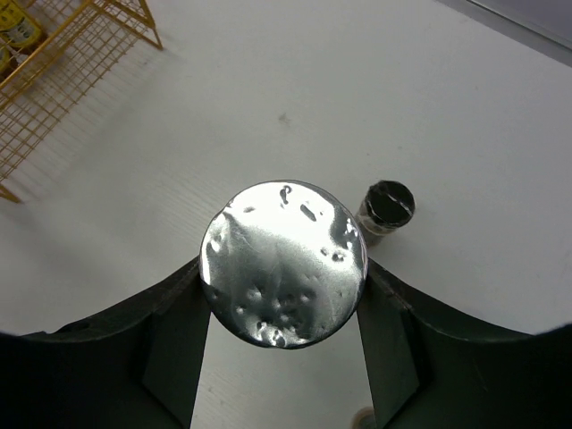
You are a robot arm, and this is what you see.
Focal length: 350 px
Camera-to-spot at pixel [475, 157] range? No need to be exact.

41 centimetres.

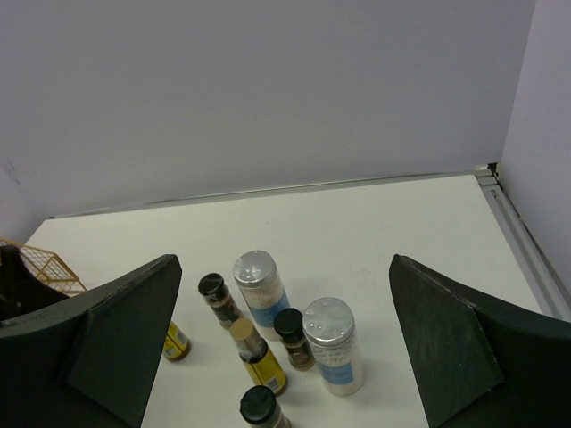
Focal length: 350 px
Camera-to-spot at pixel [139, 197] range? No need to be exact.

93 centimetres.

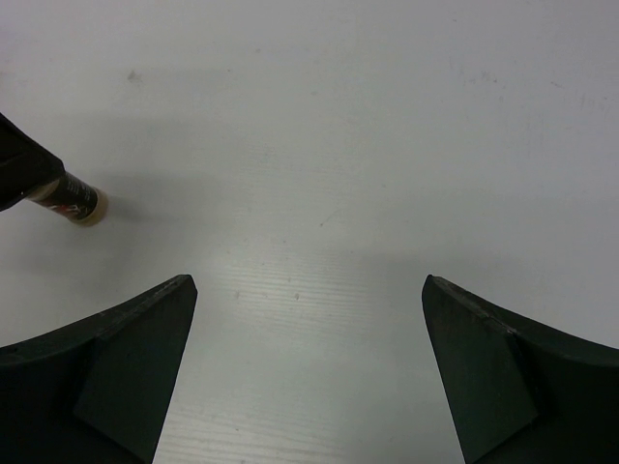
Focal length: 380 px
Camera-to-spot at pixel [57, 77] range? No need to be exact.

43 centimetres.

